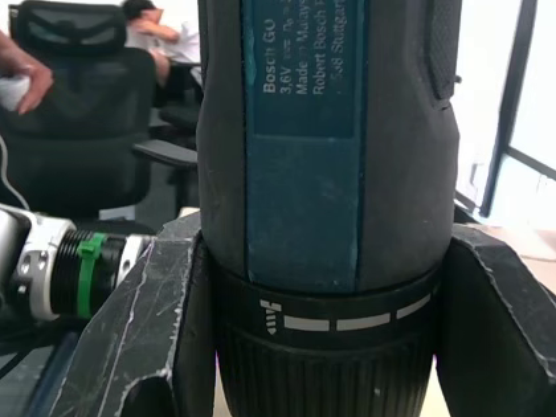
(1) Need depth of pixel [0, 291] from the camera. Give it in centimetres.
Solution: ~32 centimetres
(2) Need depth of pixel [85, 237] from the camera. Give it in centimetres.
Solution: ~35 centimetres
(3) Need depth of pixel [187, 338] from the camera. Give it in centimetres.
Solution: ~6 centimetres
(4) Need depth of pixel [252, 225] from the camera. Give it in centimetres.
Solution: ~7 centimetres
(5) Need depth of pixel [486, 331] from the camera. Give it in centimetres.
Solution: ~7 centimetres
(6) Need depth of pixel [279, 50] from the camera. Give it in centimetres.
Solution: ~6 centimetres
